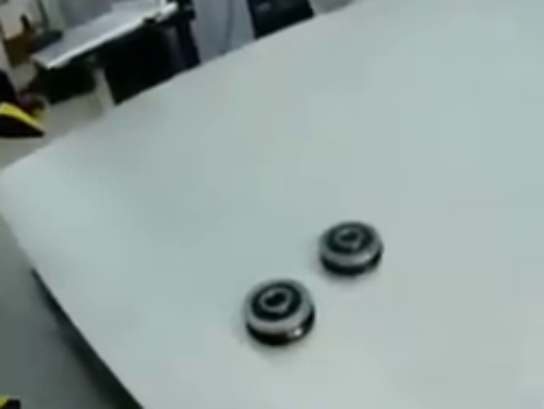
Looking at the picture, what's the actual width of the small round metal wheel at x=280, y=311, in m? The small round metal wheel at x=280, y=311 measures 0.040 metres across.
